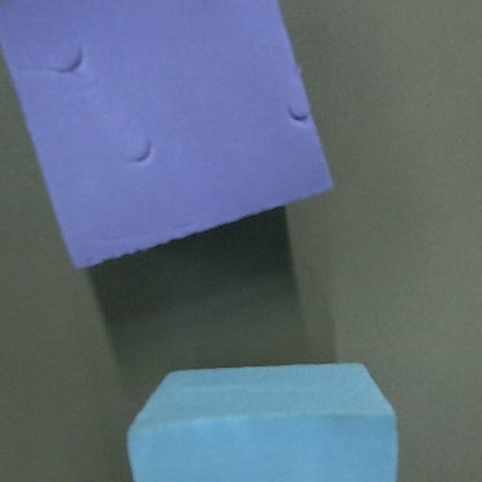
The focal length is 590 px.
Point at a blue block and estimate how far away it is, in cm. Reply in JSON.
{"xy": [298, 436], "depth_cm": 12.6}
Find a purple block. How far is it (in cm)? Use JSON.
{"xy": [156, 72], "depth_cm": 12.8}
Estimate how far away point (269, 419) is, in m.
0.126
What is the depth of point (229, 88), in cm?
12.9
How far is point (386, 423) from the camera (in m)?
0.124
